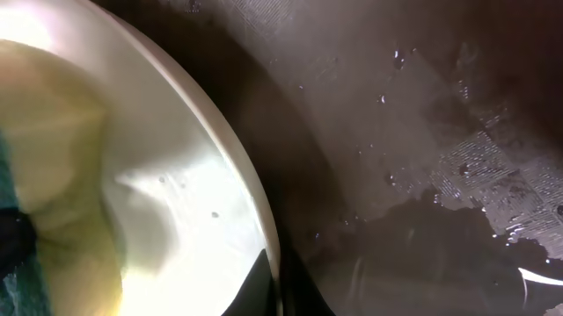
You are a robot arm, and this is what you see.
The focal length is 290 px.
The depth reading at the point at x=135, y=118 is 3.6 inches.
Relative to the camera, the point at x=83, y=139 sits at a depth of 3.7 inches.
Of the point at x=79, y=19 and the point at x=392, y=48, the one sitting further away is the point at x=79, y=19.
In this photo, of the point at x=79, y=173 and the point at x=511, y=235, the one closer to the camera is the point at x=511, y=235.
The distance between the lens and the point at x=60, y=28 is 3.5 inches.
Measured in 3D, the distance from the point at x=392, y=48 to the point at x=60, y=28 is 3.9 inches.
